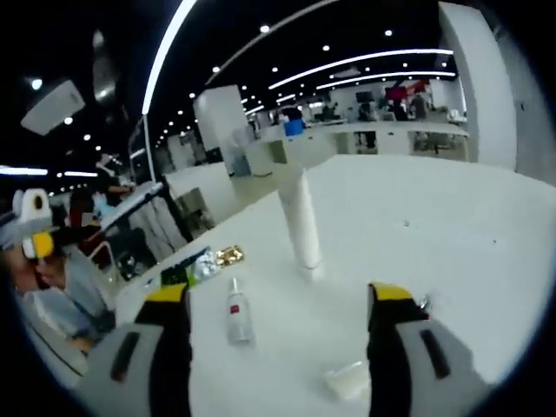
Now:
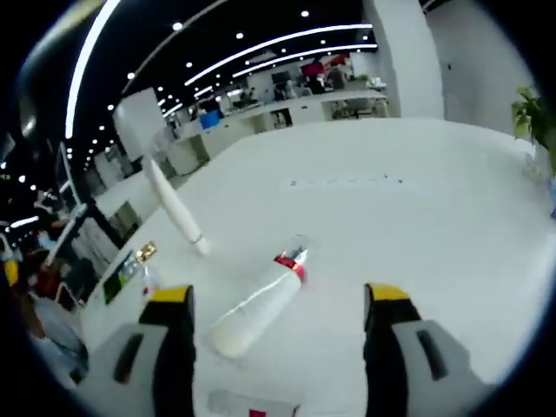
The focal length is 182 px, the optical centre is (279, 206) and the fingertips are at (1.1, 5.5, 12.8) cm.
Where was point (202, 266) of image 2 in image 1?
[304, 292]
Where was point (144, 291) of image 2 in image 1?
[233, 308]
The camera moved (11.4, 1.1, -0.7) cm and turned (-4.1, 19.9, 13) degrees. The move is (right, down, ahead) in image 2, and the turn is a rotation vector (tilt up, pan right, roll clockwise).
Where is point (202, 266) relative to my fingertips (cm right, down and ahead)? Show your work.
Match in image 1: (304, 292)
Lens distortion: too large to triangulate
Depth ≈ 27.4 cm
Right of the camera ≈ -12.7 cm
Down from the camera ≈ 10.0 cm
Offset = (right, down, depth) - fingertips = (-12.7, 10.0, 27.4) - (1.1, 5.5, 12.8) = (-13.8, 4.5, 14.6) cm
Would the fingertips close on that exact spot? no
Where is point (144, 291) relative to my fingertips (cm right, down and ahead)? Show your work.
Match in image 1: (233, 308)
Lens distortion: too large to triangulate
Depth ≈ 21.5 cm
Right of the camera ≈ -22.2 cm
Down from the camera ≈ 14.1 cm
Offset = (right, down, depth) - fingertips = (-22.2, 14.1, 21.5) - (1.1, 5.5, 12.8) = (-23.3, 8.6, 8.7) cm
Would the fingertips close on that exact spot? no
